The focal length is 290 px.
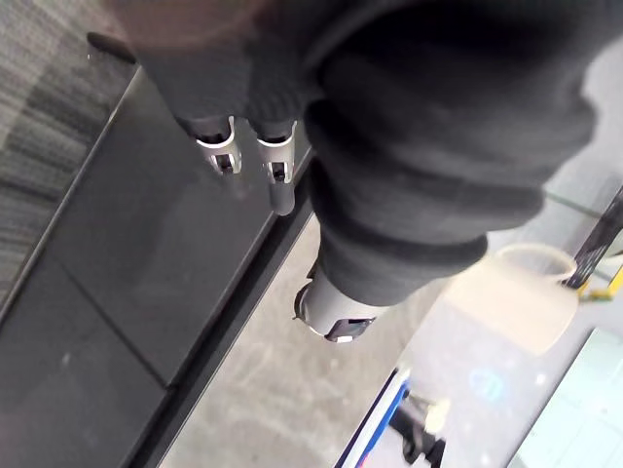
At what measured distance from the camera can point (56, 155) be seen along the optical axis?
0.596 m

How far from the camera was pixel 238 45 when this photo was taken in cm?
6.2

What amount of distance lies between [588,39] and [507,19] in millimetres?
11

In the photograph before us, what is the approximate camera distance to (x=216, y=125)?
100 mm

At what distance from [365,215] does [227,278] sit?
0.832ft

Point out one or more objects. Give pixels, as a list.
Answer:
- mug (526, 297)

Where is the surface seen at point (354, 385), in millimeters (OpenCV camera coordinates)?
(27, 114, 240)

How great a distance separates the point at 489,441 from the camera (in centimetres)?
60.3

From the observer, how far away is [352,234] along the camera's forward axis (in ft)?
0.235

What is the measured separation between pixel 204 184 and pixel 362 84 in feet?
1.011

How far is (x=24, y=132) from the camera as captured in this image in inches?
21.40

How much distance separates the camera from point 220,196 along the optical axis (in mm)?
315

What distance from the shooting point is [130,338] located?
318 millimetres

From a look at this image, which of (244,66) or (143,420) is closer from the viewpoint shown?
(244,66)

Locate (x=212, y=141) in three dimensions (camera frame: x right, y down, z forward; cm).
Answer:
(-4.3, -4.1, 11.6)

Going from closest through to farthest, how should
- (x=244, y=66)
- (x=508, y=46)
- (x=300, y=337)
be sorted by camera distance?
(x=508, y=46) → (x=244, y=66) → (x=300, y=337)

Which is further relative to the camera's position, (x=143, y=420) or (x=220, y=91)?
(x=143, y=420)

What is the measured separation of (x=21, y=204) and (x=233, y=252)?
0.588m
